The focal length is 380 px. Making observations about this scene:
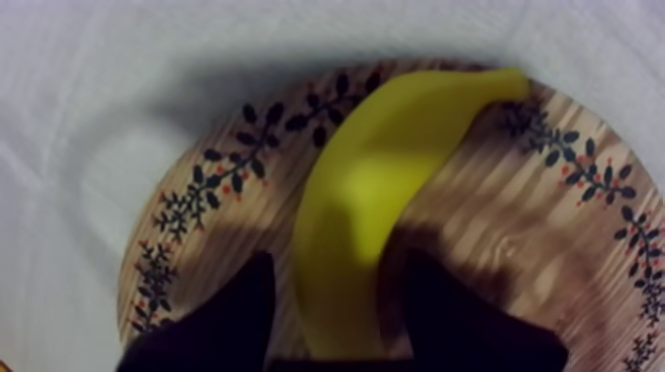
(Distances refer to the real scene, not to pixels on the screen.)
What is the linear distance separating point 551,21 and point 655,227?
114 mm

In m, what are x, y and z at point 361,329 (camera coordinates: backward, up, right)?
(-0.147, -0.057, 0.012)

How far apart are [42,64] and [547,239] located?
299 millimetres

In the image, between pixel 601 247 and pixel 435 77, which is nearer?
pixel 435 77

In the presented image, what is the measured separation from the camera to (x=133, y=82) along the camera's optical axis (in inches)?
6.86

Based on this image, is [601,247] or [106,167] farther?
[106,167]

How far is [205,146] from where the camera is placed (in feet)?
0.536

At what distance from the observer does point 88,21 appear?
170 millimetres

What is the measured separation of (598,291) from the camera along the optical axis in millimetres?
156

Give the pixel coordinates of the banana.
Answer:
(386, 188)

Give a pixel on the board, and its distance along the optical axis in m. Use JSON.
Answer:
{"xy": [554, 247], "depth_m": 0.158}

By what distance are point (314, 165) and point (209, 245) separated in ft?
0.219

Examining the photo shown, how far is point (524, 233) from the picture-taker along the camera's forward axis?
16.0 centimetres

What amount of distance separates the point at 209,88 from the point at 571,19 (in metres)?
0.178

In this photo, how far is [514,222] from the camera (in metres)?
0.160

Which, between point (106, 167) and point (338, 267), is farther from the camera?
point (106, 167)

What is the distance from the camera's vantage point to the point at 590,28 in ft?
0.468

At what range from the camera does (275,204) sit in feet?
0.537

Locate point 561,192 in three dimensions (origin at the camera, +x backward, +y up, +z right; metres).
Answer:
(-0.149, -0.002, 0.102)
